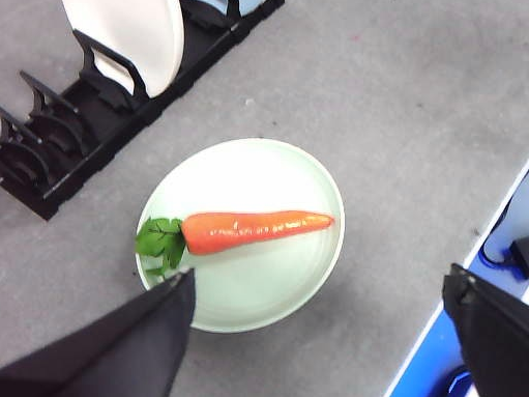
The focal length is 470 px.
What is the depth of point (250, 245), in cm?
46.1
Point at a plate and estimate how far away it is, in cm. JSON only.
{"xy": [250, 284], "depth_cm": 44.0}
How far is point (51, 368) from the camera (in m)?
0.08
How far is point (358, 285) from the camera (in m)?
0.43
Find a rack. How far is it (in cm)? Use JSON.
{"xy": [42, 159], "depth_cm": 50.4}
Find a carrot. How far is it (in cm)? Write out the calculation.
Position in the image: (206, 232)
Edges: (135, 249), (326, 227)
Span in the image = √((326 - 135)² + (249 - 227)²) = 192 px
Physical span ≈ 17.8 cm
Distance from the camera = focal length · physical span / span in the image = 470 · 17.8 / 192 = 43.6 cm
